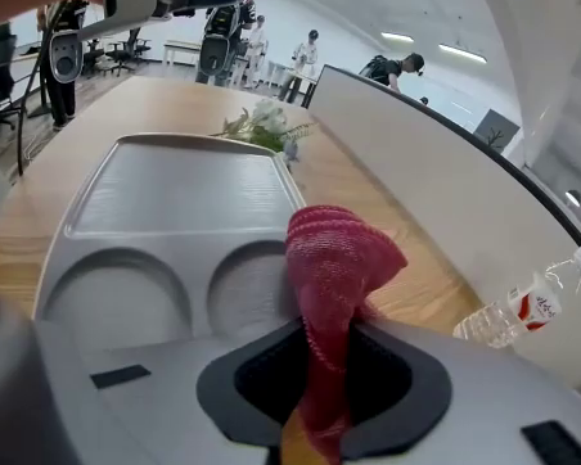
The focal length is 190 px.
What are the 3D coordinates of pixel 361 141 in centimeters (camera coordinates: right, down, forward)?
(23.3, -30.8, 58.2)

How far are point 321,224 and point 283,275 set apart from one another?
5.0 centimetres

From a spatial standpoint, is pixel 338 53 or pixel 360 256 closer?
pixel 360 256

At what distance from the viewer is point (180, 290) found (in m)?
0.10

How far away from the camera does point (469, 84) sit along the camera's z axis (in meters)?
2.52

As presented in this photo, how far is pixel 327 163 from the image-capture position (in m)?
0.48

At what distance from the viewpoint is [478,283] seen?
29.4 centimetres

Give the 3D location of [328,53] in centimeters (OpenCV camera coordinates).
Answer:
(74.8, -456.7, 375.4)

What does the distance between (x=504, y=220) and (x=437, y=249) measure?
16.3cm

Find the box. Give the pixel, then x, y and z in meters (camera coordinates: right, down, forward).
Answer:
(163,206), at (-0.098, -0.019, 0.141)

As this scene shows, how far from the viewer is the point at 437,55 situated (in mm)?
2872

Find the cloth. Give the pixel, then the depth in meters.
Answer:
(336,262), 0.094 meters

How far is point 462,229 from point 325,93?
2.572ft

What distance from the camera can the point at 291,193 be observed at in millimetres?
199

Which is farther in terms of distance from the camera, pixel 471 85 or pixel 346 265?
pixel 471 85

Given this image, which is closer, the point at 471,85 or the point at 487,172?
the point at 487,172

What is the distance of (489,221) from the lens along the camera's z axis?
0.27m

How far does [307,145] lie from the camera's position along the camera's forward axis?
52.8cm

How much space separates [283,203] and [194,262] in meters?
0.10
